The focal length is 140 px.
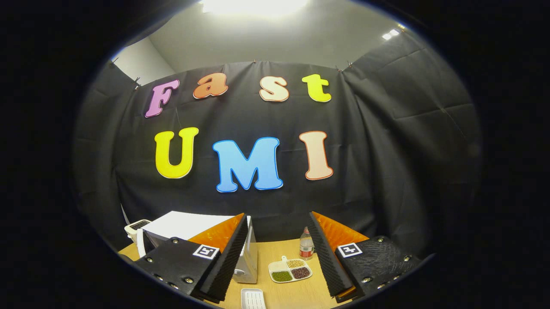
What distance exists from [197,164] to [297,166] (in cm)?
54.9

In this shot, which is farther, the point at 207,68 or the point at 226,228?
the point at 207,68

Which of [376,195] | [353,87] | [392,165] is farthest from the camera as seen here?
[353,87]

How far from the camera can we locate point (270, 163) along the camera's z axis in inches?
29.07

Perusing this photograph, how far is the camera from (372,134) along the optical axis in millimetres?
717

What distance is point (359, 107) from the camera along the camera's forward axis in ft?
2.612

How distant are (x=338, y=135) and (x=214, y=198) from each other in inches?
33.60

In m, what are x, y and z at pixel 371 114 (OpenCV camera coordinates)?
(0.645, -0.326, 0.718)

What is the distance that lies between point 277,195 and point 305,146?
350 millimetres

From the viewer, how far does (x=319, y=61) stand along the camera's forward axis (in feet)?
2.950

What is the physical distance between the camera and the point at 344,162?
78.2 centimetres

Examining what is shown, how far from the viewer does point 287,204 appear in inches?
28.36

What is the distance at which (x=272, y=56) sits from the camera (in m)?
0.848

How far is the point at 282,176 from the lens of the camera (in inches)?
29.19

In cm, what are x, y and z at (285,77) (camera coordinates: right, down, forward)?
(6.6, -63.3, 81.3)

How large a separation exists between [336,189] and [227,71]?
3.714 ft

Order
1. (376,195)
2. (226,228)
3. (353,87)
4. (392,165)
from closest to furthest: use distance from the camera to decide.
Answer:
(226,228) < (392,165) < (376,195) < (353,87)

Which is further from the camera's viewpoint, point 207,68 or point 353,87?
point 353,87

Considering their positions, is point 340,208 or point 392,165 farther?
point 340,208

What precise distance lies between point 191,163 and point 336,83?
1.179 metres

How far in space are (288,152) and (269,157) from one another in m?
0.109

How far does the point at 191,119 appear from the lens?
65.4 cm

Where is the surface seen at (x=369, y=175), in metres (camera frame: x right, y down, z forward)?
(0.602, 0.129, 0.733)
